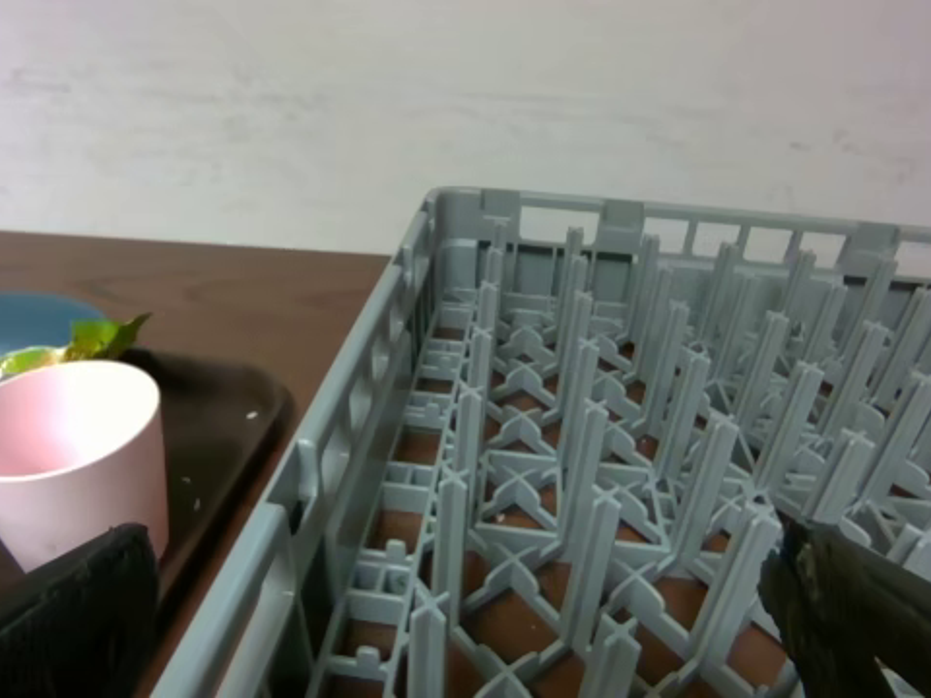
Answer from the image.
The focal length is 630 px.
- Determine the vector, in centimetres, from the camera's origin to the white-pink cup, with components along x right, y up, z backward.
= (-17.6, -4.4, -27.4)
